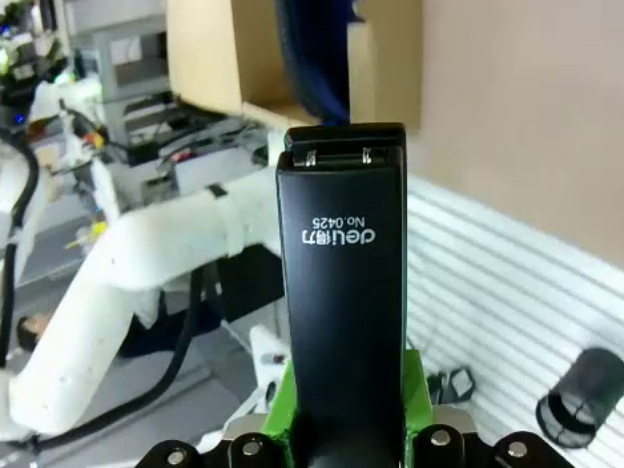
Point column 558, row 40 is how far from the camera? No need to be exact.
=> About 30 centimetres.
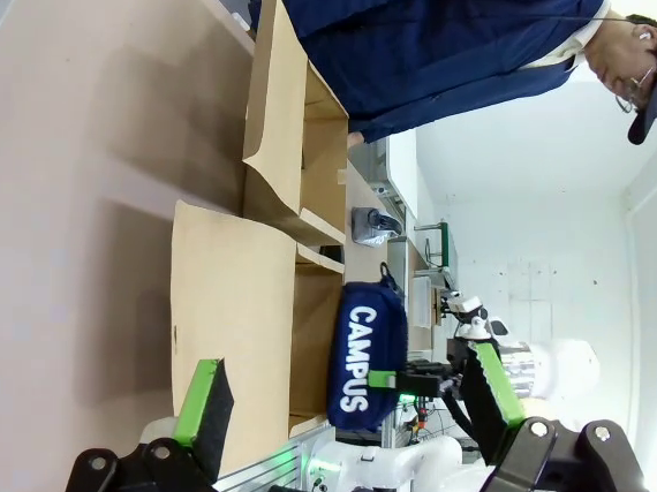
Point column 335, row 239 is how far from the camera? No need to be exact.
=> About 64 centimetres.
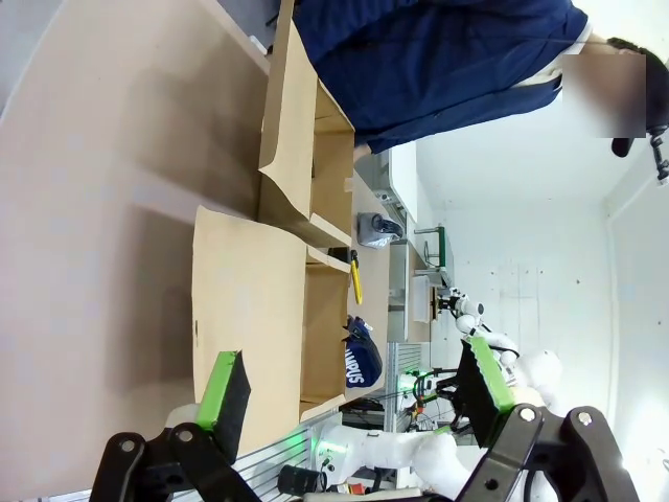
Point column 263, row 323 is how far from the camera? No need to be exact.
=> About 40 centimetres.
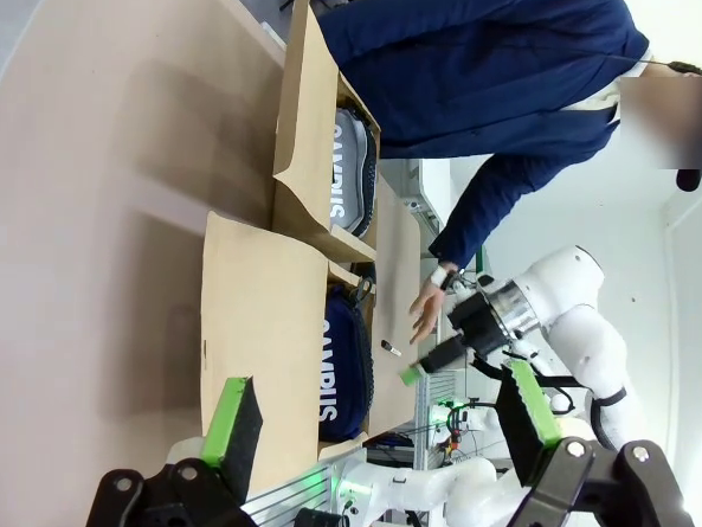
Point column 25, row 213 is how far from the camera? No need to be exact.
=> About 25 centimetres.
